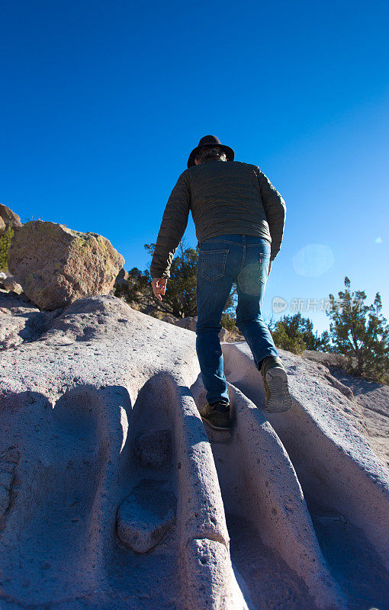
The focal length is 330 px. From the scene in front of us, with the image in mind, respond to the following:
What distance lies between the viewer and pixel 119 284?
39.4 feet

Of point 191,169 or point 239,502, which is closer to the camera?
point 239,502

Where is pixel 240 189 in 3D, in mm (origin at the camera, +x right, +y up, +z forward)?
(325, 814, 2301)

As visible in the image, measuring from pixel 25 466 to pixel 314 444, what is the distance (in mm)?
1674

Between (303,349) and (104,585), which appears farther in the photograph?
(303,349)

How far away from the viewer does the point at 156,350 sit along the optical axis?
9.48 feet

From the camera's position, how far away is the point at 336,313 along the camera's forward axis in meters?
9.08

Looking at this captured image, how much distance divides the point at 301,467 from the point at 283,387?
2.08 feet

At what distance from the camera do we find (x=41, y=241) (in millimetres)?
4164

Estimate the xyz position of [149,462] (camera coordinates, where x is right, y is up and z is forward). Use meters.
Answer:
(-0.26, -0.91, 1.89)

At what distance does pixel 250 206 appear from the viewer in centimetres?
226

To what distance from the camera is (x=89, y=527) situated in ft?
4.74

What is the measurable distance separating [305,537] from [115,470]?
0.94m

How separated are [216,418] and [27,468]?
3.54ft

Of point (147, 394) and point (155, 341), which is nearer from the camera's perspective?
point (147, 394)

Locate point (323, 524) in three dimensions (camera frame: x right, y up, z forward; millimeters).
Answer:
(686, -1175, 1744)

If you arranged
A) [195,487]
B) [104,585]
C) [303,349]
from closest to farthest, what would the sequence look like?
[104,585]
[195,487]
[303,349]

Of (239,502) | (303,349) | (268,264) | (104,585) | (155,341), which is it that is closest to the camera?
(104,585)

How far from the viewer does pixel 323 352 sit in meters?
10.2

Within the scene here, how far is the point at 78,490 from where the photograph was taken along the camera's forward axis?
163 centimetres

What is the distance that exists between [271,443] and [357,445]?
60cm

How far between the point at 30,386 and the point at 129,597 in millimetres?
1171

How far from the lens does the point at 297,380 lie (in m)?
2.79
